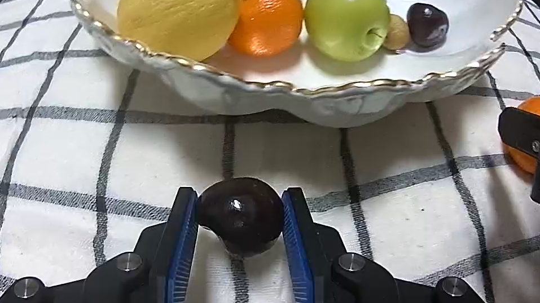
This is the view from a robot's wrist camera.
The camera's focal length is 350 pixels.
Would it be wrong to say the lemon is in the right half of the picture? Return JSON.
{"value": "yes"}
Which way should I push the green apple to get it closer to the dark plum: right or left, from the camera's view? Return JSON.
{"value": "left"}
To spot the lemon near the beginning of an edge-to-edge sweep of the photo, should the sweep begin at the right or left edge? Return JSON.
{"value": "left"}
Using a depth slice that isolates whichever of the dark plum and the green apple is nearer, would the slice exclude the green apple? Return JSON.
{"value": "yes"}
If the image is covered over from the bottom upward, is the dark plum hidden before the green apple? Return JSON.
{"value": "yes"}
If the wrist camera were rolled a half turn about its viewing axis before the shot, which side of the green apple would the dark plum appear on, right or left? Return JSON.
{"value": "right"}
